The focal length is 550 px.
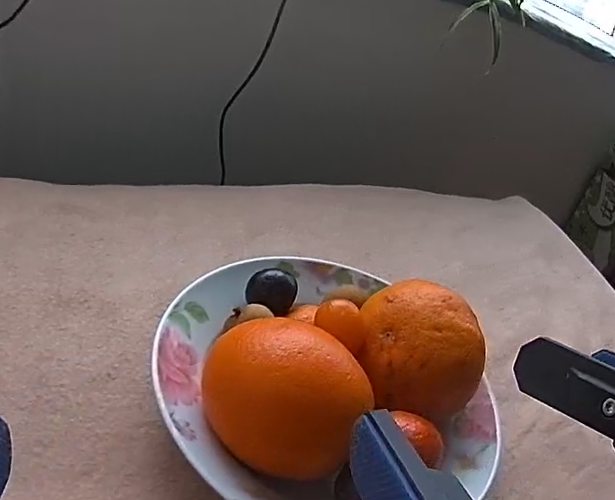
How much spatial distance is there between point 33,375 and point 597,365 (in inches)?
9.46

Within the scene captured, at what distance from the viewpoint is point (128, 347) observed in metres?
0.270

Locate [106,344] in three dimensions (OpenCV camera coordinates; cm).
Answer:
(-10.3, 4.9, 26.7)

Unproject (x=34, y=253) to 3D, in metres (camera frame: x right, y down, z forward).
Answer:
(-0.163, 0.001, 0.300)

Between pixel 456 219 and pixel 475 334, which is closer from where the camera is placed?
pixel 475 334

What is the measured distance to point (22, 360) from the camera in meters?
0.240

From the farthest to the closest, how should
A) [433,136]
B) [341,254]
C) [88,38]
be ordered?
[433,136]
[88,38]
[341,254]

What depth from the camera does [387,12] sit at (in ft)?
1.788

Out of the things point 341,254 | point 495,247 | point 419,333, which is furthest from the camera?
point 495,247

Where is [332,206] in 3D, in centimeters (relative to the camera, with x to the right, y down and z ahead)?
(2.0, -3.5, 44.7)

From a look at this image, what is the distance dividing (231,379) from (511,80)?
2.044ft

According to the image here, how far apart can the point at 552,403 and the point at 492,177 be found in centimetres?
66.4

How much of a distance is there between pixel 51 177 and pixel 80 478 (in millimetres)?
369

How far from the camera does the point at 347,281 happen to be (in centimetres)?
32.7

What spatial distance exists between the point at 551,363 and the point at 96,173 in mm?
466

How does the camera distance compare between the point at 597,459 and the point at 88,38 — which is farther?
the point at 88,38

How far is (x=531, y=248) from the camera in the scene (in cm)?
50.3

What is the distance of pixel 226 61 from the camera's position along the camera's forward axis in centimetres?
50.1

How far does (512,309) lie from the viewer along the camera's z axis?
0.411 metres

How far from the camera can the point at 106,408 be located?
0.237m

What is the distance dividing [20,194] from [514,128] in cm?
64.7

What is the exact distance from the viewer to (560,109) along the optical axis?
751 mm

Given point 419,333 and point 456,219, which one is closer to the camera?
point 419,333
